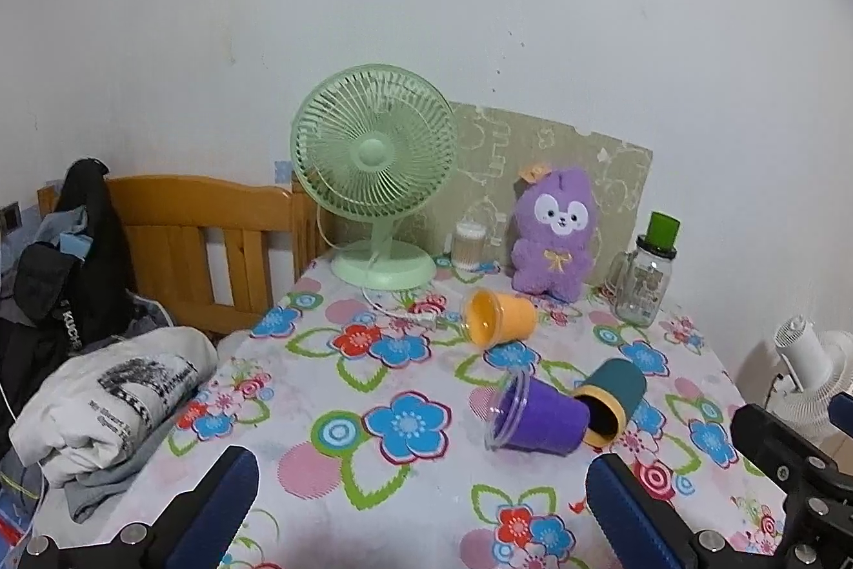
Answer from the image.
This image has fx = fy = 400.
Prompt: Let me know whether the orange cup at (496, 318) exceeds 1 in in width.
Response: Yes

